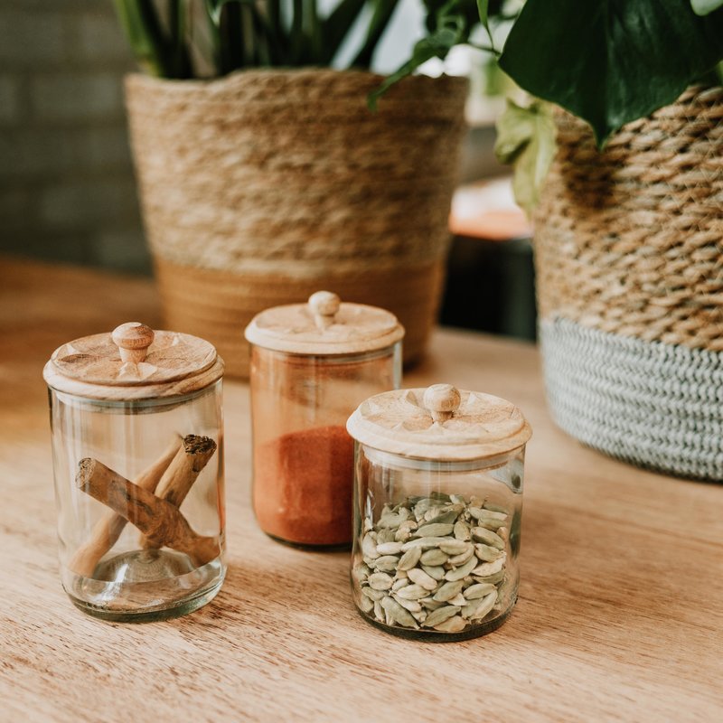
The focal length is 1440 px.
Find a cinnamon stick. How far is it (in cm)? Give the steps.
Pixel: (145, 511)
Edge pixels: (79, 466), (215, 557)
Size in pixels = √((215 - 79)² + (557 - 466)²) = 164 px
Real size ≈ 7.4 cm
Distance from the camera = focal length × real size / size in pixels = 1440 × 7.4 / 164 = 65.0 cm
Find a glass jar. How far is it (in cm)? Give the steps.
Pixel: (138, 471)
Edge pixels: (133, 322), (144, 620)
Size in pixels = √((144 - 133)² + (620 - 322)²) = 298 px
Real size ≈ 13.7 cm
Distance from the camera = focal length × real size / size in pixels = 1440 × 13.7 / 298 = 66.2 cm
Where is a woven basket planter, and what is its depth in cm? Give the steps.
Pixel: (294, 194)
Edge pixels: (142, 200), (451, 192)
Size in pixels = √((451 - 142)² + (200 - 192)²) = 309 px
Real size ≈ 19.8 cm
Distance from the camera = focal length × real size / size in pixels = 1440 × 19.8 / 309 = 92.3 cm
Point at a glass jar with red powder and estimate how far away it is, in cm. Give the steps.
Pixel: (313, 410)
Edge pixels: (293, 544), (333, 295)
Size in pixels = √((333 - 293)² + (544 - 295)²) = 252 px
Real size ≈ 12.5 cm
Distance from the camera = focal length × real size / size in pixels = 1440 × 12.5 / 252 = 71.4 cm
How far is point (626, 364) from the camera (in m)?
0.79
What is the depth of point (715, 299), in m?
0.74
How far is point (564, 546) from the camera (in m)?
0.74
